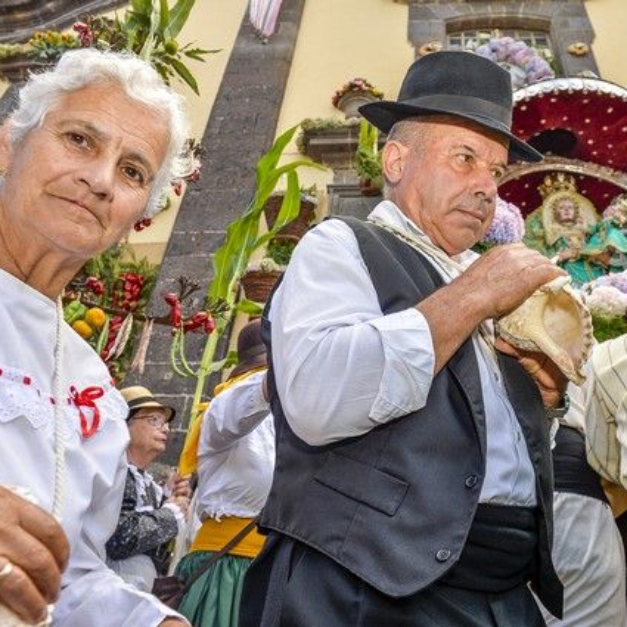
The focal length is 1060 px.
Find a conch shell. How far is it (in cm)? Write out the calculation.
Location: (552, 326)
Edges: (524, 301), (587, 359)
Span in pixels = sqrt((587 - 524)^2 + (359 - 301)^2) = 86 px
Physical span ≈ 12.2 cm
Distance from the camera = focal length * physical span / span in pixels = 1060 * 12.2 / 86 = 150.4 cm
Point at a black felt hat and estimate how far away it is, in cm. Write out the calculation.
Location: (455, 96)
Edges: (360, 106), (512, 105)
Span in pixels = sqrt((512 - 360)^2 + (106 - 105)^2) = 152 px
Physical span ≈ 25.2 cm
Distance from the camera = focal length * physical span / span in pixels = 1060 * 25.2 / 152 = 175.7 cm
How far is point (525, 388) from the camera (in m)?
1.57
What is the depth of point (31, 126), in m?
1.49
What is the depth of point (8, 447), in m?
1.26
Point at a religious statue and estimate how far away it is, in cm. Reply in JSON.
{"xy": [579, 232], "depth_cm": 446.1}
